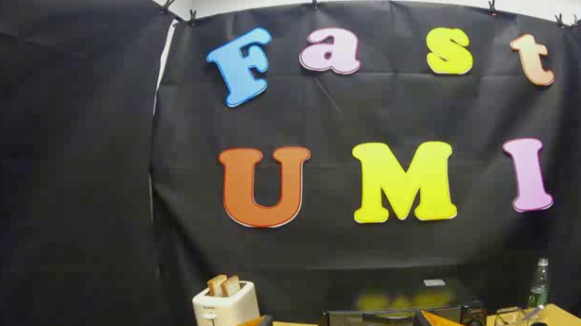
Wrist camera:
Q: For this image, determine the depth of the spot at <575, 89>. Measure in centimeters. Just the number.
A: 82.4
Q: What's the distance from my viewpoint to the spot at <293, 26>, in centimeters? Just the number.
A: 114.1
Q: Of the spot at <437, 218> and the spot at <459, 305>, is the latter farther from the camera?
A: No.
Q: Need the camera-distance difference: the spot at <353, 28> minus the spot at <392, 272>. Measure in centimeters. Just the number.
A: 21.0
Q: How long would a straight line from the spot at <547, 180> to the spot at <459, 305> be, in centimeters? Just the number.
A: 75.5
Q: Range to the spot at <547, 180>, in centimeters? Just the number.
A: 81.7
